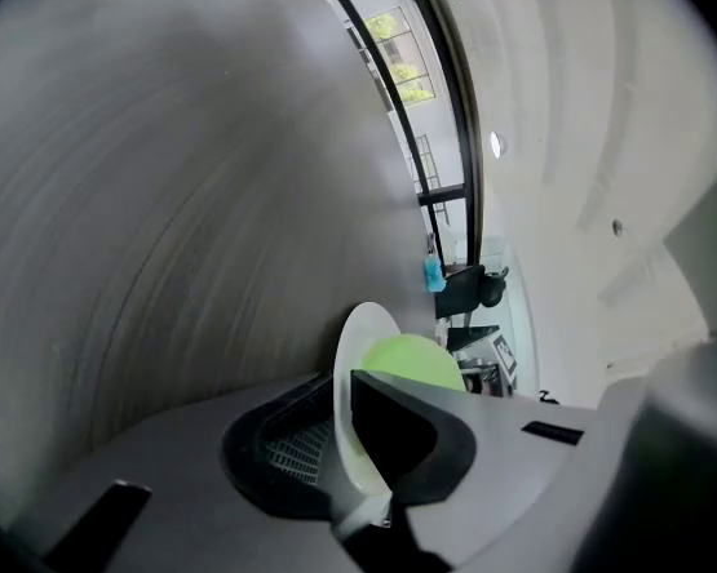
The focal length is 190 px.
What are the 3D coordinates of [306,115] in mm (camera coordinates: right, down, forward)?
(-35, -122, 108)

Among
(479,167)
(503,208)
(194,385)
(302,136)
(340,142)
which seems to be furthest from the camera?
(503,208)

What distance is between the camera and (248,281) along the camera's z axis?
0.069 m

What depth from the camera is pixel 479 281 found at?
95.3 cm

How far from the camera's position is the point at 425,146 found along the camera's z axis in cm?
501.2

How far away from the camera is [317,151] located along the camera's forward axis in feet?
0.386

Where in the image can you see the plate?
(355, 340)

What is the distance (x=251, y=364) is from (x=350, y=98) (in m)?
0.300

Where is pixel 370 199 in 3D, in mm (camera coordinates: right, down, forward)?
(14, -97, 205)

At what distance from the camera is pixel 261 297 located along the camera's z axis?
0.243ft

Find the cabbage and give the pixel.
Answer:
(407, 360)

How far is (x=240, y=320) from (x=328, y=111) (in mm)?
186

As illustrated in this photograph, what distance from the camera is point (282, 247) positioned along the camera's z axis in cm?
8.6

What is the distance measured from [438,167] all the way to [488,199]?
1679 millimetres

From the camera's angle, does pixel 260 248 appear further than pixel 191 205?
Yes

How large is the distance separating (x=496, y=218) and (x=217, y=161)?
16.690 feet

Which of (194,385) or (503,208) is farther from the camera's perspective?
(503,208)

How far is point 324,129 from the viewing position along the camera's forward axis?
13.0cm

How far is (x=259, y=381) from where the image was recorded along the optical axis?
69mm
